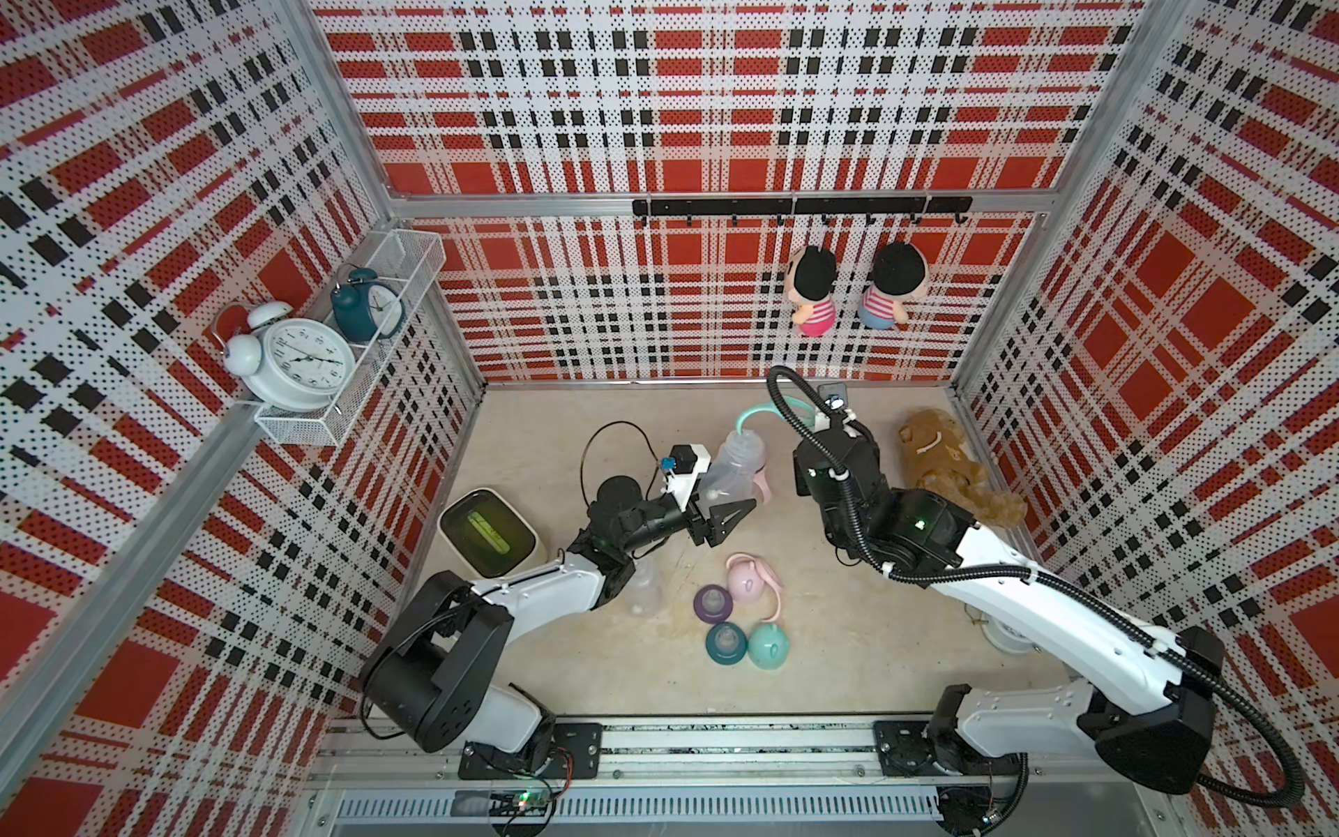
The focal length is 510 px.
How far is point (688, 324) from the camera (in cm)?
117.2
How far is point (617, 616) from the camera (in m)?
0.881
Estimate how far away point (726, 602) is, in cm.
87.9
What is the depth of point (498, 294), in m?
1.087
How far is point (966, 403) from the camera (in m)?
1.260
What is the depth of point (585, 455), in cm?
62.2
